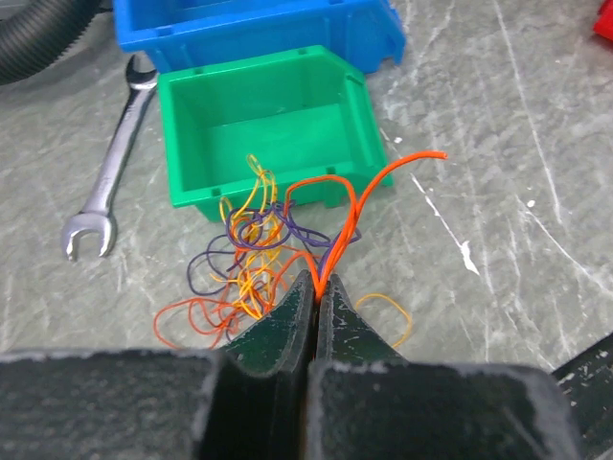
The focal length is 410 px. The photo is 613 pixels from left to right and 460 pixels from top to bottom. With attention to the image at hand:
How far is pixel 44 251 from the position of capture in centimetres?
40.0

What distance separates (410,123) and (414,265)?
0.484 ft

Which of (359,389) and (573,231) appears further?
(573,231)

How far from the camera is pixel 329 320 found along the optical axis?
98mm

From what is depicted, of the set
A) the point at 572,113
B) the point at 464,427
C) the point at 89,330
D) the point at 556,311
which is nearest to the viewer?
the point at 464,427

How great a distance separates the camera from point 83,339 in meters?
0.374

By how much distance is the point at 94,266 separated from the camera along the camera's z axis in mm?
393

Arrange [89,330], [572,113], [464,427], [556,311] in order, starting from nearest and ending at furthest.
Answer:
[464,427]
[556,311]
[89,330]
[572,113]

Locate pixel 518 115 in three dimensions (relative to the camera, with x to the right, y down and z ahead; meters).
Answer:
(0.219, -0.118, 0.409)

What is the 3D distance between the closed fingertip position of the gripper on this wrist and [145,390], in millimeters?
118

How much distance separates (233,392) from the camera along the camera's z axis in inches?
1.60

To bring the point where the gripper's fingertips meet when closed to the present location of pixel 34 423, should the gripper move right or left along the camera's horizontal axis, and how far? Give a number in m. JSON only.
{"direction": "left", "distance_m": 0.027}

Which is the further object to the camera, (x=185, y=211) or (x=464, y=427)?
(x=185, y=211)

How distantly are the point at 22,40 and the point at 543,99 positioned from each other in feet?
1.639

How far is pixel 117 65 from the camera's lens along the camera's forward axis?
0.456 meters

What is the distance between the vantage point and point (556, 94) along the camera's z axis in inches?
16.23

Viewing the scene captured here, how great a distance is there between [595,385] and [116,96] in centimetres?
53.2

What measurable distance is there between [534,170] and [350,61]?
0.210 meters

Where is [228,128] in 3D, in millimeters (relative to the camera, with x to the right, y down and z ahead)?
(-77, -101, 422)

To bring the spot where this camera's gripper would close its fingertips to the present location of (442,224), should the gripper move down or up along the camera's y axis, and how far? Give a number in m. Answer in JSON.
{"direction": "up", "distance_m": 0.023}

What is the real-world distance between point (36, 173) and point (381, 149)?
1.103ft

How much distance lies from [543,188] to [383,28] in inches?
8.45

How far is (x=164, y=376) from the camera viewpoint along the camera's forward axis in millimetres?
34

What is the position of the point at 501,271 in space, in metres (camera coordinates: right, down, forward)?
(0.179, 0.038, 0.365)

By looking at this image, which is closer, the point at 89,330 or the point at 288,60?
the point at 288,60

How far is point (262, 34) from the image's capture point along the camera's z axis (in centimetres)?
34.1

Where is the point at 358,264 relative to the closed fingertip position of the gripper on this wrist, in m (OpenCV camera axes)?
(0.042, 0.014, 0.227)
